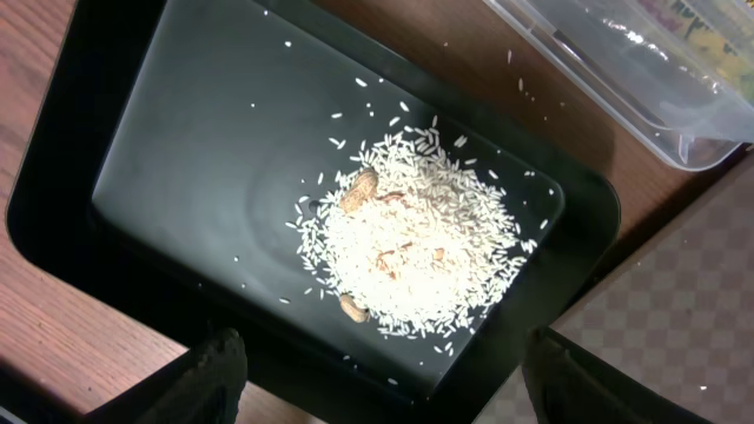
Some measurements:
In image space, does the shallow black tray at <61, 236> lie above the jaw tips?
Yes
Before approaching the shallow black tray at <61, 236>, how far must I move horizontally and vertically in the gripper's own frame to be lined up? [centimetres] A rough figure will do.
Left 18cm; down 4cm
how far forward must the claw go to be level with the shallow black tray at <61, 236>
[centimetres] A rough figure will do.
12cm
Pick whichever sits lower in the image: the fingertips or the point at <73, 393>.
The point at <73, 393>
